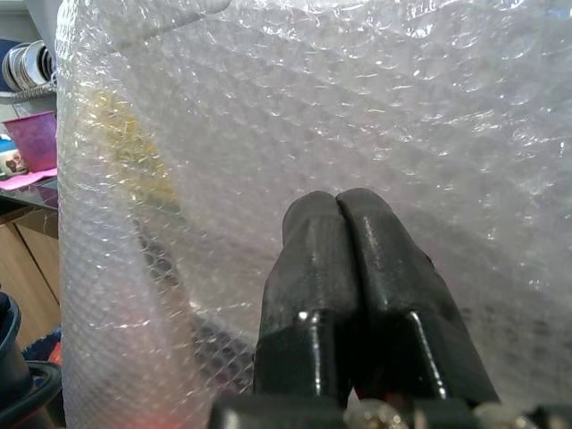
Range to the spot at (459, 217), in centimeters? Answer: 10.1 cm
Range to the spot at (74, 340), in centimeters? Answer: 23.3 cm
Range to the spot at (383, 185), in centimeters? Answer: 11.2 cm
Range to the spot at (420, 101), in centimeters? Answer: 9.9 cm
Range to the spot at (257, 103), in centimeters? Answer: 13.6 cm
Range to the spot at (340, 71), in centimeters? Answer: 11.0 cm
